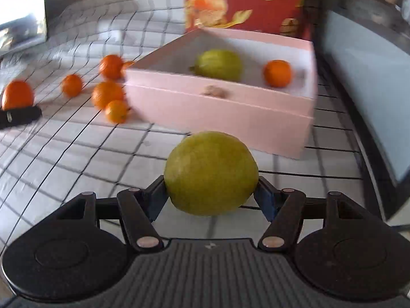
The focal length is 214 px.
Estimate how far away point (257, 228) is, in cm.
14.8
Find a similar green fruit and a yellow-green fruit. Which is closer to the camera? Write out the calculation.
Similar green fruit: pixel (220, 65), depth ≈ 26.4 cm
Yellow-green fruit: pixel (211, 174), depth ≈ 10.7 cm
Depths: 10.7 < 26.4
Closer: yellow-green fruit
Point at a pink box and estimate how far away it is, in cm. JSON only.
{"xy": [223, 111], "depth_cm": 19.6}
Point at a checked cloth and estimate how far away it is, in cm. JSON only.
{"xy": [66, 154], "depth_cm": 21.3}
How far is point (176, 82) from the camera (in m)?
0.200
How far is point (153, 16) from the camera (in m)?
0.458
